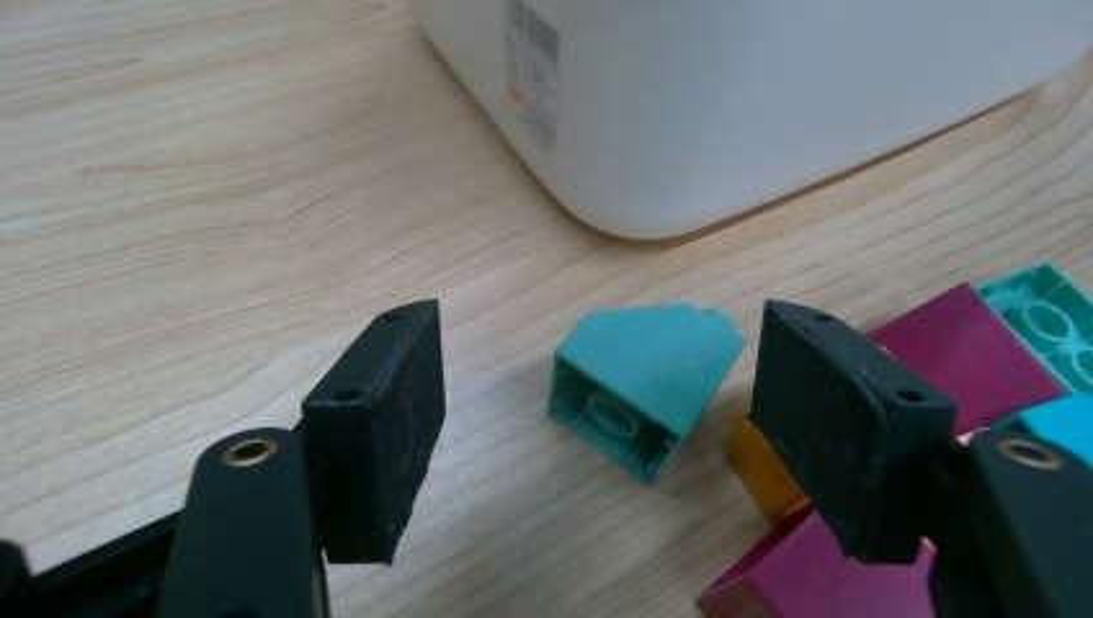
Q: Does a 0.8 in opening suffice to grasp the teal sloped brick at pixel [645, 377] across its width? Answer in JSON.
A: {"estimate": false}
Q: i need the depth for the teal sloped brick at pixel [645, 377]
I need it in inches. A rough figure will do. Answer in JSON.
A: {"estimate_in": 4}
